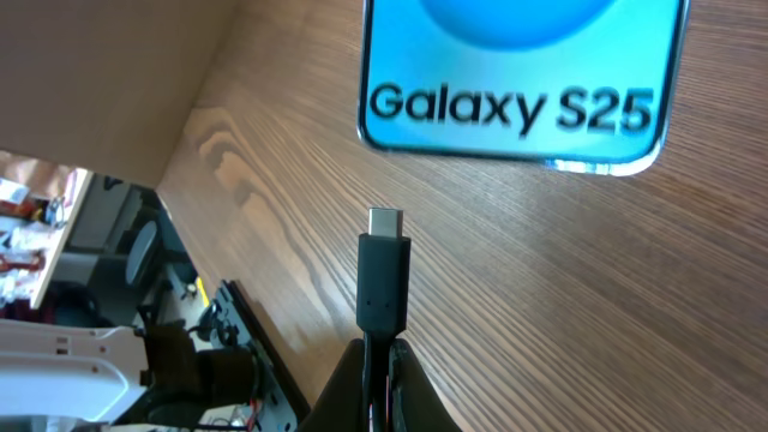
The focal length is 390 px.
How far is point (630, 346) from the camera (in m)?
0.250
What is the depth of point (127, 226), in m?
2.190
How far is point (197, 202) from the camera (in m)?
0.680
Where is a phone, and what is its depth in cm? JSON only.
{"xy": [532, 82], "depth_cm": 8.7}
